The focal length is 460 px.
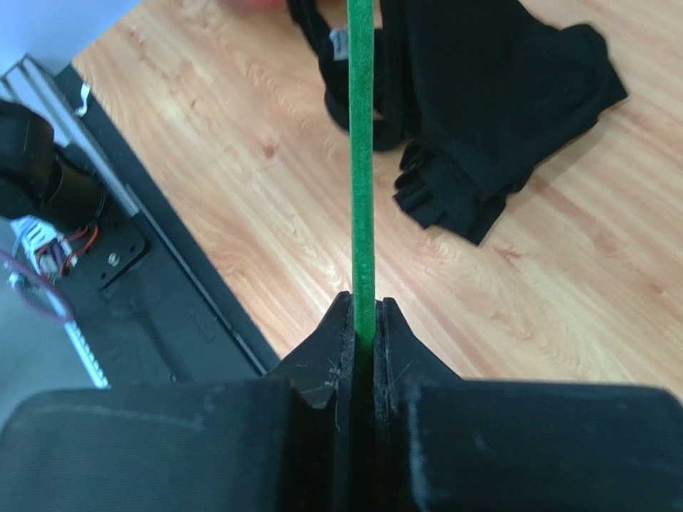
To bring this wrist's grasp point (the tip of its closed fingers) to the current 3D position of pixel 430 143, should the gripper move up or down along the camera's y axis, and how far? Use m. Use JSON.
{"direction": "up", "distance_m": 0.109}

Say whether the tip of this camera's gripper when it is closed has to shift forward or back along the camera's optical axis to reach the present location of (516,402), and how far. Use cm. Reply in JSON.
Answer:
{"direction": "back", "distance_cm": 11.6}

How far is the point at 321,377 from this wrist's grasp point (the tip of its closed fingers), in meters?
0.069

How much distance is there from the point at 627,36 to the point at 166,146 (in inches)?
19.19

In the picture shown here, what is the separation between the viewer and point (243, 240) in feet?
1.503

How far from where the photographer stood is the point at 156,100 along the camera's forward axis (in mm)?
563

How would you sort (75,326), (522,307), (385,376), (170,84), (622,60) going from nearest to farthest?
(385,376)
(522,307)
(622,60)
(75,326)
(170,84)

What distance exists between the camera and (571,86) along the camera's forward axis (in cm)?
37.2

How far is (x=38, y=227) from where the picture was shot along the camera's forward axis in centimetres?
54.0

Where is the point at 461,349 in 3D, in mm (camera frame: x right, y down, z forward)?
(96, 74, 360)

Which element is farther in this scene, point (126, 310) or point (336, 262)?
point (126, 310)

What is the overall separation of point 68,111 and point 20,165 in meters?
0.249

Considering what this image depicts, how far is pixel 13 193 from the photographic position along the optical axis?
0.415m

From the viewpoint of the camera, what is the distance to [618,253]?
1.134ft

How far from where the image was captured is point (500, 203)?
38.2 cm

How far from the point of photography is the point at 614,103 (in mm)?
377

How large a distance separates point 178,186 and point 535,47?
0.379 metres

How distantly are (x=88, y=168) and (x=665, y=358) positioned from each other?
0.578m

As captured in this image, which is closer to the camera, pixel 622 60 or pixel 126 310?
pixel 622 60

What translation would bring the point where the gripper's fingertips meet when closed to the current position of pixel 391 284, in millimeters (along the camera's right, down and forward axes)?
(35, 8, 246)

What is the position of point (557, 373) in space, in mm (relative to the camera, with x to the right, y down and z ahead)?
(162, 88, 332)

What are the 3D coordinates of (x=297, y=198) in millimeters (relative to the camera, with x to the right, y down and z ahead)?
(-42, -56, 455)

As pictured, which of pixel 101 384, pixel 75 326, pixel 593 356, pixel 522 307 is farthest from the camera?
pixel 75 326

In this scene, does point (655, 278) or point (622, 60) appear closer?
point (655, 278)

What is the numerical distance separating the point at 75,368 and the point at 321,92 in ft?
1.218

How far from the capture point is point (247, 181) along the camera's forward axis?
481 millimetres

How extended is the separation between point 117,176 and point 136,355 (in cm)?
21.8
